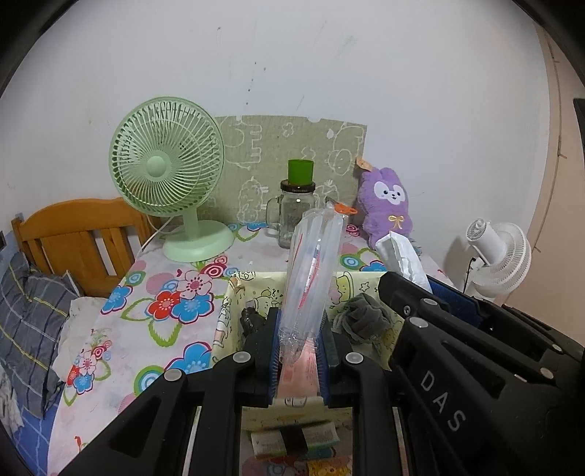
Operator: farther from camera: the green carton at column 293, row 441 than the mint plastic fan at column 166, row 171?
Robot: No
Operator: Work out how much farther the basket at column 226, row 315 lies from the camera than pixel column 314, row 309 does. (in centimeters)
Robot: 9.6
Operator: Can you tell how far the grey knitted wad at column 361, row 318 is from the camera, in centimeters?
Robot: 24.1
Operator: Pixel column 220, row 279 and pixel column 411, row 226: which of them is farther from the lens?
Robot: pixel column 411, row 226
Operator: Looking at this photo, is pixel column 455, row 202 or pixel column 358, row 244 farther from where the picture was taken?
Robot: pixel column 455, row 202
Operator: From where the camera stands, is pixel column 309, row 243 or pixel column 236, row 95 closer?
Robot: pixel column 309, row 243
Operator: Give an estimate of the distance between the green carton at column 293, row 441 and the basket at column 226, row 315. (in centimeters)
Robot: 13.2
